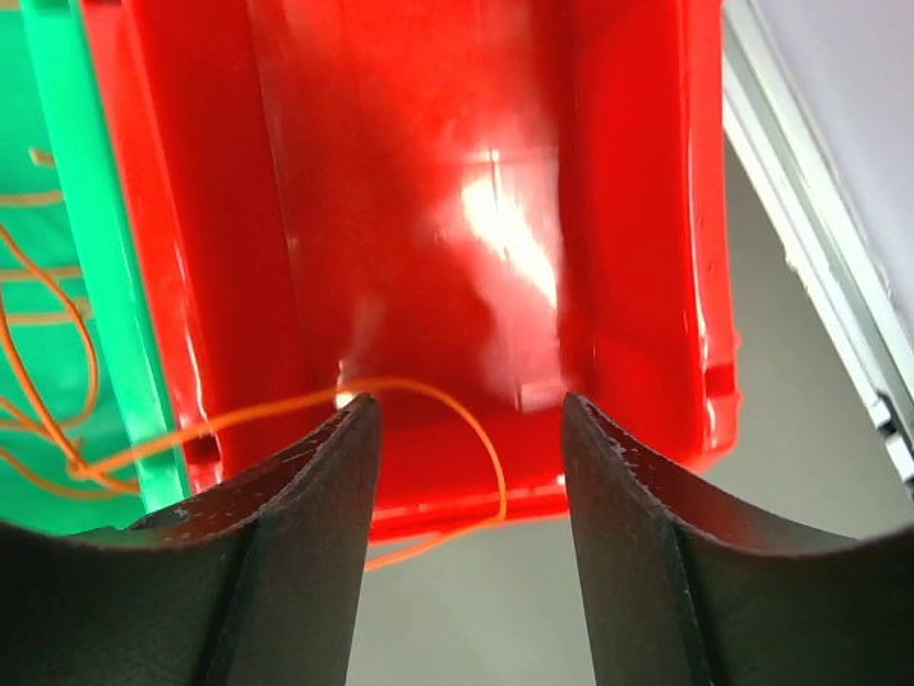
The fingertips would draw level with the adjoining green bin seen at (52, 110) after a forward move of 0.020 metres.
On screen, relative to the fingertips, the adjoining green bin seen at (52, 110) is higher.
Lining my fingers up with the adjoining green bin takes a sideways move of 0.076 metres left.
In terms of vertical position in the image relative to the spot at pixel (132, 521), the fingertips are further up.
